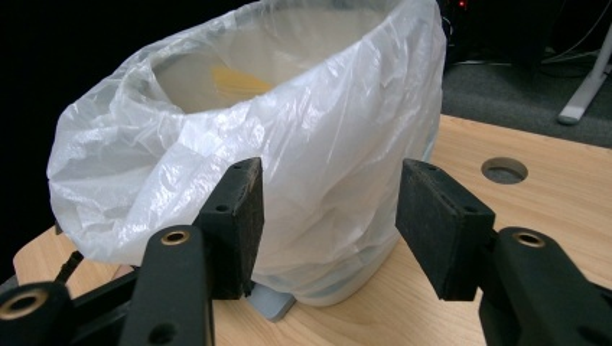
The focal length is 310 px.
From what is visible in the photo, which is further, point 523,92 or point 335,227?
point 523,92

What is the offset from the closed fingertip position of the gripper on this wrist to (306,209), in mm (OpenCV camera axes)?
(-8, 12, 43)

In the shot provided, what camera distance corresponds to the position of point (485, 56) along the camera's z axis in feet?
5.792

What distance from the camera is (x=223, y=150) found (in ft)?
0.453

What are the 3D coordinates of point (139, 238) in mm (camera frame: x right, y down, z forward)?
(-70, 28, 131)

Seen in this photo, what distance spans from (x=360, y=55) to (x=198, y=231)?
132 millimetres

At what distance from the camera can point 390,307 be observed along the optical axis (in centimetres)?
30.1

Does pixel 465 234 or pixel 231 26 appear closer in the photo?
pixel 465 234

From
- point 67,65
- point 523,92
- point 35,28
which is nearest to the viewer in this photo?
point 35,28

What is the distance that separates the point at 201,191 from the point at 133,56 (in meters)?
0.212

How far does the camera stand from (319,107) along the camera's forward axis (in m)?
0.145

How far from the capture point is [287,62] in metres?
0.340

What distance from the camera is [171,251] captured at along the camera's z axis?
0.214 ft

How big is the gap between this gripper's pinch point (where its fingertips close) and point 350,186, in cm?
7.4

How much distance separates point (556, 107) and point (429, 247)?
65.77 inches

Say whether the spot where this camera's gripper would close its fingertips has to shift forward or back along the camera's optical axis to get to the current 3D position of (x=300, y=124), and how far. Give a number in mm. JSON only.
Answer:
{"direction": "forward", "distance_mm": 28}

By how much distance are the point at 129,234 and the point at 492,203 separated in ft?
1.202

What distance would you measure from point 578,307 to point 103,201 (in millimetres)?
187

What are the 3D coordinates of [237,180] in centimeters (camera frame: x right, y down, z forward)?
(-1.9, 0.2, 8.8)

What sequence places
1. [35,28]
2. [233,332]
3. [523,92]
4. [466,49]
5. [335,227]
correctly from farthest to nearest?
[466,49], [523,92], [35,28], [233,332], [335,227]

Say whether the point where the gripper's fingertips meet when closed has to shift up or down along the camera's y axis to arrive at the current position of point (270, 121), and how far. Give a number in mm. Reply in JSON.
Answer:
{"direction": "up", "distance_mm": 29}

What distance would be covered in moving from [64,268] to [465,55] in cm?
204.5

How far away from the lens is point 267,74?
337 millimetres

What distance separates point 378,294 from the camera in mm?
313

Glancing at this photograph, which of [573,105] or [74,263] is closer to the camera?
[74,263]

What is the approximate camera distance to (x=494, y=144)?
1.386ft

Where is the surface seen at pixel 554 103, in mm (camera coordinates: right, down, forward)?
(1098, -307, 1368)
